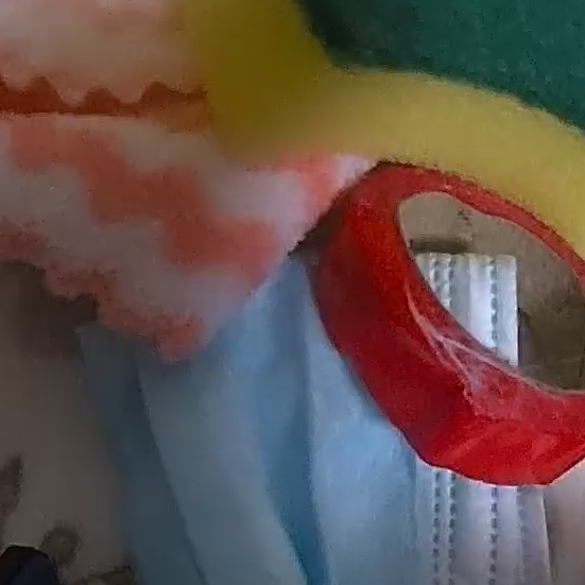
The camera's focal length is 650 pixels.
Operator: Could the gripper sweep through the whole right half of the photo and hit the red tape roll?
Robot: yes
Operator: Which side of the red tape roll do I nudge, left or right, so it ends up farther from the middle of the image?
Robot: left
